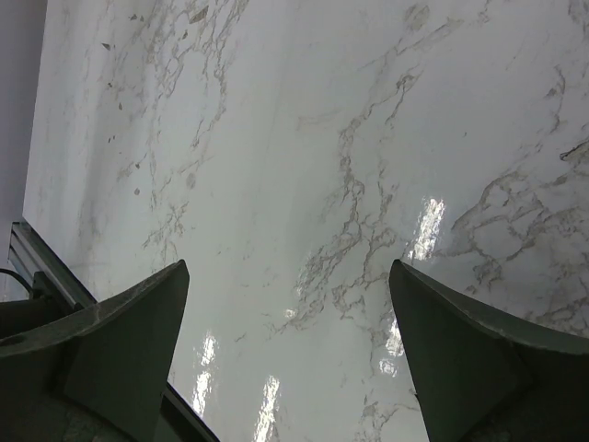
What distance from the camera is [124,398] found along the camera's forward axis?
0.09m

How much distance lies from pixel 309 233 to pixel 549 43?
0.443ft

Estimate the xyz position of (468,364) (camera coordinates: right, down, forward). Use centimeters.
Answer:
(4.2, 3.4, 8.5)

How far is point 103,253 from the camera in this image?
0.40 metres

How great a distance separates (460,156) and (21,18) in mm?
760

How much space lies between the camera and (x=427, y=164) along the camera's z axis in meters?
0.16

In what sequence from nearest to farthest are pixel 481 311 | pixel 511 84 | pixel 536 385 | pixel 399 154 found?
pixel 536 385
pixel 481 311
pixel 511 84
pixel 399 154

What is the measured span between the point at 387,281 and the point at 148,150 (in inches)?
10.29

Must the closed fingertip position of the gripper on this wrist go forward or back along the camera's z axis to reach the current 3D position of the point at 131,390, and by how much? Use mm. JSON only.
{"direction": "back", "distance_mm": 51}

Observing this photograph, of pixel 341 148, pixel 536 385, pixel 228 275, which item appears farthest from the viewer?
pixel 228 275

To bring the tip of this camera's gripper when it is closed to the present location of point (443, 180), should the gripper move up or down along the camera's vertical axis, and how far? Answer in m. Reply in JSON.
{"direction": "up", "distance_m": 0.039}

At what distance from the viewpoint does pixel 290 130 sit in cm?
21.9

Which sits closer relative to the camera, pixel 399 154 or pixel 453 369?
pixel 453 369

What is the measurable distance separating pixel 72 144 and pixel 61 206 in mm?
89

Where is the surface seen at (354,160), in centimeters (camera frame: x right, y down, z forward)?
(3.2, -3.2, 18.8)

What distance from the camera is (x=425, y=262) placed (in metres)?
0.16

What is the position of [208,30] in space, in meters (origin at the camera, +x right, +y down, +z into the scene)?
(-0.066, -0.149, 0.279)

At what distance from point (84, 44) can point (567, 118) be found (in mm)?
534

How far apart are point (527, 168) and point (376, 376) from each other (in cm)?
11.4

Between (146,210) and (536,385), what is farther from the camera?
(146,210)

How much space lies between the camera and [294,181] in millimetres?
215

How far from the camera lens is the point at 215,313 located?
0.26 m

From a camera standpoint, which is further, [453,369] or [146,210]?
[146,210]

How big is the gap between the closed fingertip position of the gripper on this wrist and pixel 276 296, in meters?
0.08

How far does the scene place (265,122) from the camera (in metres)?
0.23

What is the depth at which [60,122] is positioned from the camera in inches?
20.29

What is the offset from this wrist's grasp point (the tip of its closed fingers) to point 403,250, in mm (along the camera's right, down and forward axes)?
(54, -7, 20)
